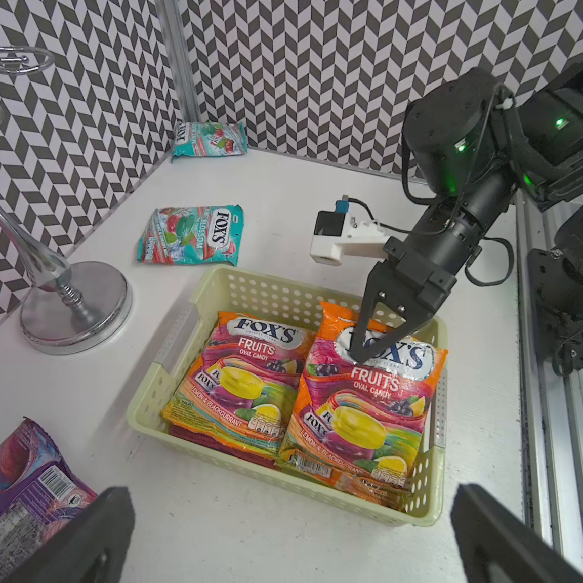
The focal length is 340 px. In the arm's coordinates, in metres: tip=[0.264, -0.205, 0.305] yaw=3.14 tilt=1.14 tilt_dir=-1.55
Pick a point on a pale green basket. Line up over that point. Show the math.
Pale green basket: pixel (241, 290)
Where the gripper would land: (289, 560)
Gap right in the image ≈ -0.050 m
Gap up in the image ≈ 0.268 m
Image right, in the arm's axes = (cos(yaw), sin(yaw)) = (cos(3.14), sin(3.14)) = (-1.000, 0.002)
Image up, in the arm's axes = (-sin(yaw), cos(yaw)) = (-0.002, -1.000)
Move = gap right × image right + gap up × image up = -0.050 × (-1.000, 0.002) + 0.268 × (-0.002, -1.000) = (0.049, -0.268) m
New position = tip + move = (0.264, -0.205) + (0.049, -0.268) = (0.313, -0.473) m
Distance to move = √(0.049² + (-0.268)²) = 0.272 m
Lined up already (within 0.02 m)? 0.272 ≥ 0.02, so no
